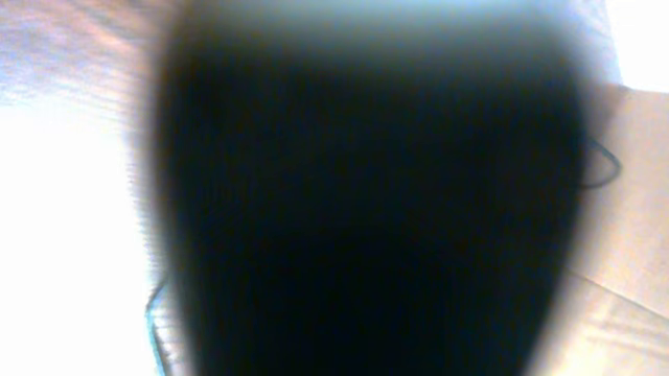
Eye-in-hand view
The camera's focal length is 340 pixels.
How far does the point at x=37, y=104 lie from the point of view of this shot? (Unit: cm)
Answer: 15.2
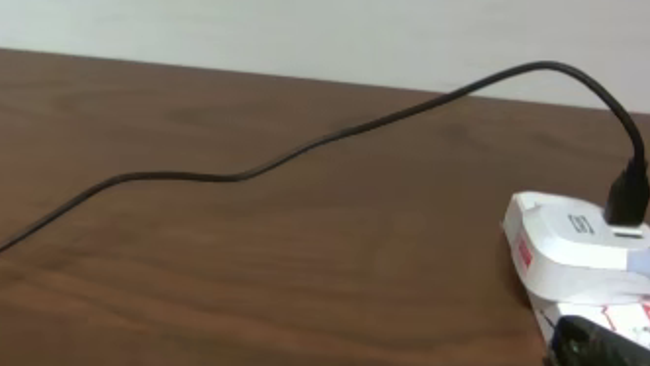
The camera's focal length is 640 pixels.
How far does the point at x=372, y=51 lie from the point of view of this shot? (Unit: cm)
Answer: 59.9
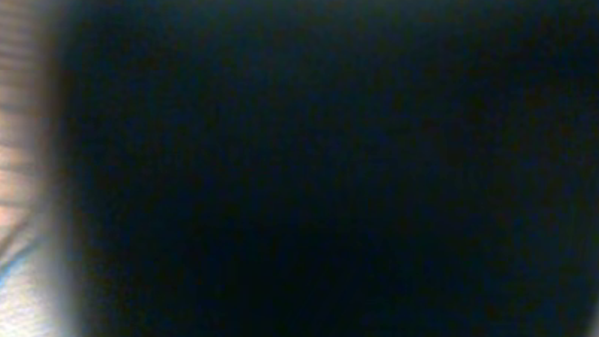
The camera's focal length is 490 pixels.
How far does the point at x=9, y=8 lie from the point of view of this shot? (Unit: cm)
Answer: 23.1
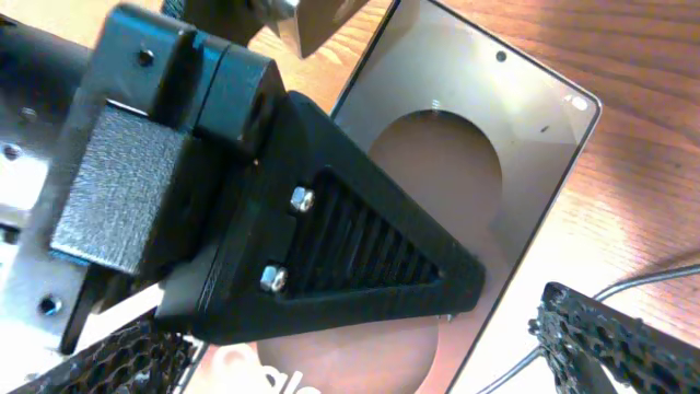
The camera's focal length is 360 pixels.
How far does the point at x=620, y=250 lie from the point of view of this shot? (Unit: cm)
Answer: 21.3
